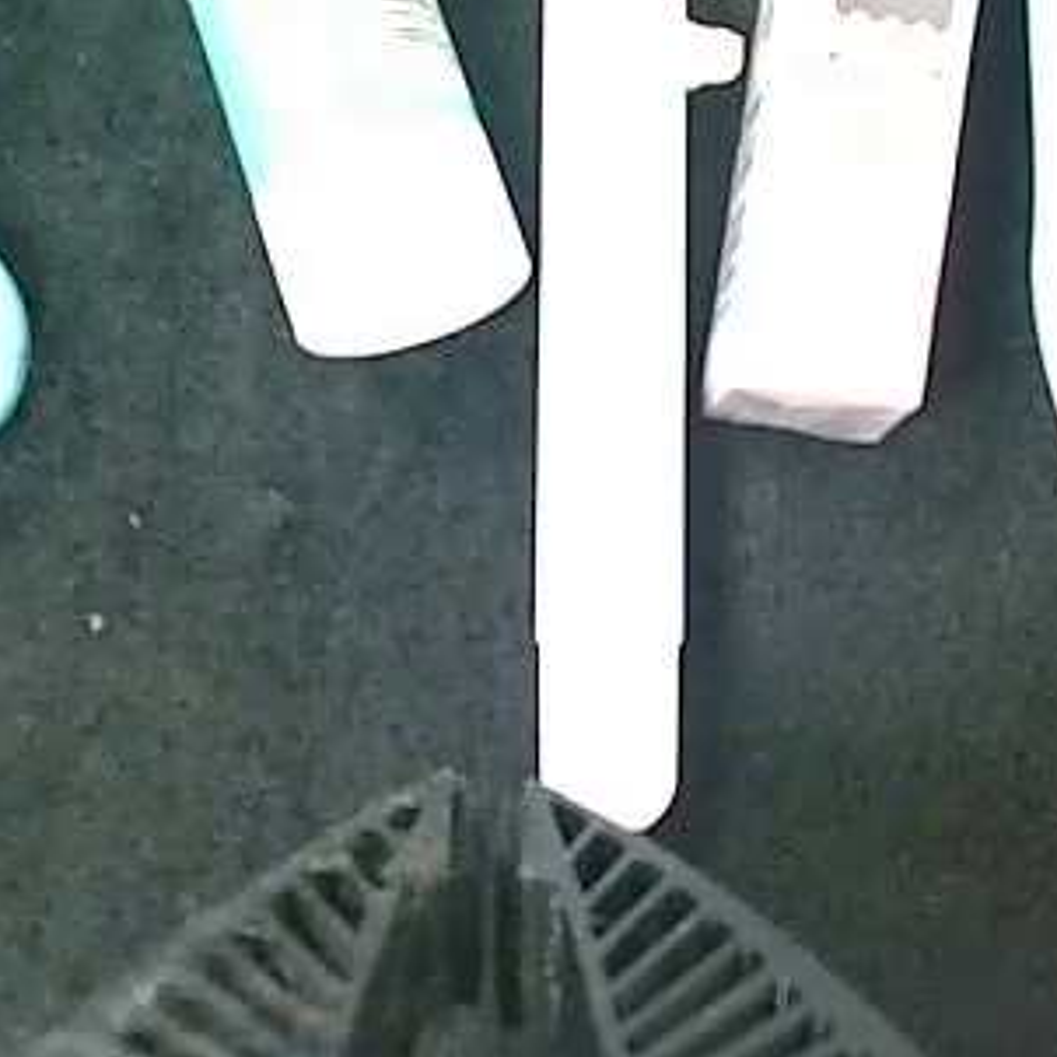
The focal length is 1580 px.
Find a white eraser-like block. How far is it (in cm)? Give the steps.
Pixel: (862, 120)
Edges: (748, 82), (959, 112)
Apparent size = √((959 - 748)² + (112 - 82)²) = 213 px
Real size ≈ 1.9 cm
Distance = focal length · real size / apparent size = 1580 · 1.9 / 213 = 14.1 cm
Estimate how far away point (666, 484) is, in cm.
14.1
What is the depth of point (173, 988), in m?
0.100
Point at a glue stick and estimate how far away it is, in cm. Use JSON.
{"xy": [327, 54], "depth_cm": 13.6}
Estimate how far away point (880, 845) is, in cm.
14.2
